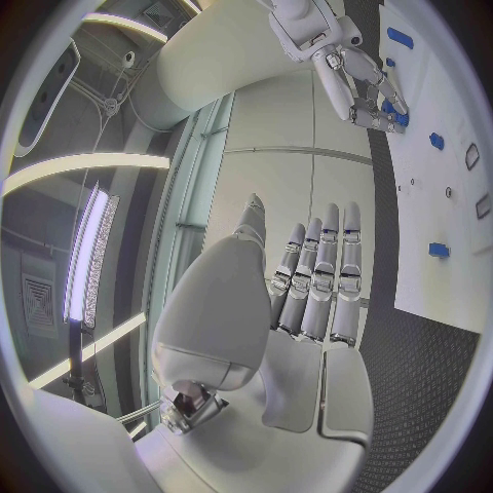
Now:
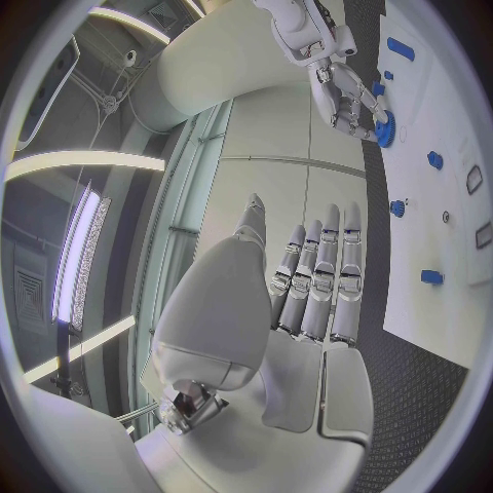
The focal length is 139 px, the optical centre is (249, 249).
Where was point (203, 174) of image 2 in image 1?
[208, 168]
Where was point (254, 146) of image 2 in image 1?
[258, 138]
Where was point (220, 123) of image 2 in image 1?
[222, 117]
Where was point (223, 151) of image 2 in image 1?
[227, 145]
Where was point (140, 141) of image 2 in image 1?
[143, 140]
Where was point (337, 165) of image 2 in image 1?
[342, 153]
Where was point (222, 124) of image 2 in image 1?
[224, 118]
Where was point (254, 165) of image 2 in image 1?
[258, 157]
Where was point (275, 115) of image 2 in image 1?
[278, 106]
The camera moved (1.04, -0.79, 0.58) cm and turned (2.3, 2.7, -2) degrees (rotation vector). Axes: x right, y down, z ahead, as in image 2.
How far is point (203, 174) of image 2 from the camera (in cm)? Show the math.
In image 1: (208, 168)
Lens distortion: too large to triangulate
Depth ≈ 183.4 cm
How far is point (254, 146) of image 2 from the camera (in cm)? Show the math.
In image 1: (258, 138)
Lens distortion: too large to triangulate
Depth ≈ 113.4 cm
